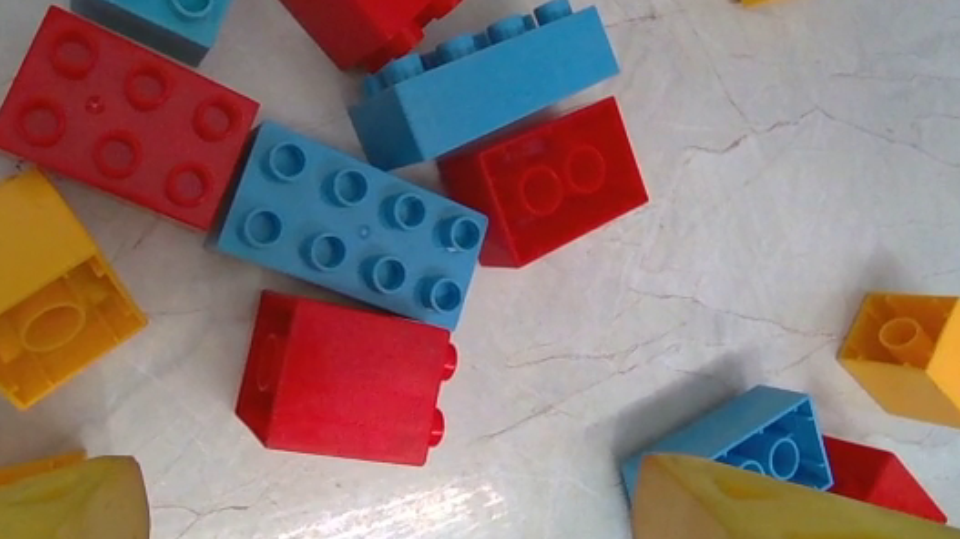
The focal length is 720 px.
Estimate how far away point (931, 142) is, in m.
0.291
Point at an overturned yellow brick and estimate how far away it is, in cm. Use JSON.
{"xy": [20, 286], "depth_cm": 13.2}
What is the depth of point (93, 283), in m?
0.152
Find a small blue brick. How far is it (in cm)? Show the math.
Position in the image: (740, 430)
Edges: (648, 446), (822, 437)
Size in pixels = √((822 - 648)² + (446 - 437)²) = 174 px
Physical size ≈ 5.6 cm
Distance from the camera = focal length · physical size / size in pixels = 720 · 5.6 / 174 = 23.2 cm
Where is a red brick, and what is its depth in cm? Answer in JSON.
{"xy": [348, 376], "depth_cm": 15.6}
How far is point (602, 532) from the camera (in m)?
0.220
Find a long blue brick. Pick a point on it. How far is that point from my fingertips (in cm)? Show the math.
Where the fingertips would meet: at (389, 494), depth ≈ 9.3 cm
Long blue brick: at (352, 224), depth ≈ 17.0 cm
Ahead = object depth - fingertip depth = 17.0 - 9.3 = 7.7 cm
Right of the fingertips ≈ -0.8 cm
Down from the fingertips ≈ -3.5 cm
Straight-line distance = √(ahead² + right² + down²) = √(7.7² + (-0.8)² + (-3.5)²) = 8.5 cm
